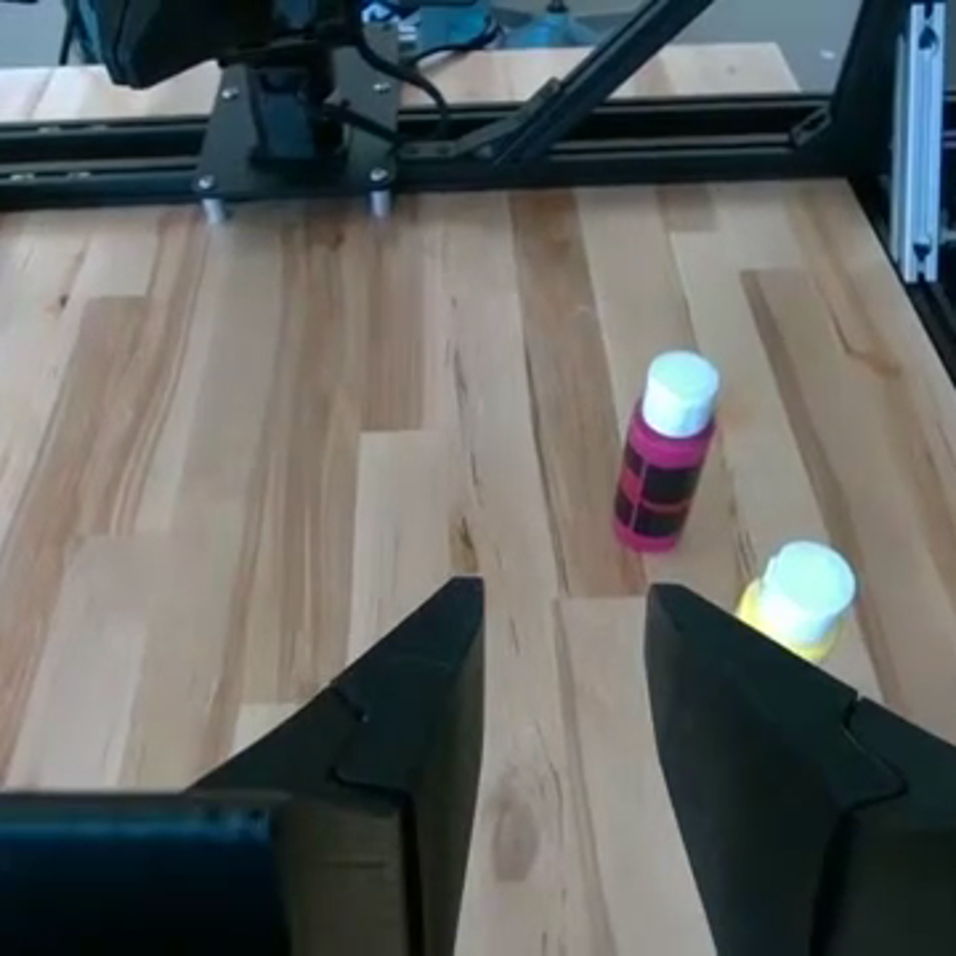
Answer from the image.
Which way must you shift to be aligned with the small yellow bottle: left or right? right
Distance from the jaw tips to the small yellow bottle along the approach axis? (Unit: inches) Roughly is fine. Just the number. 6
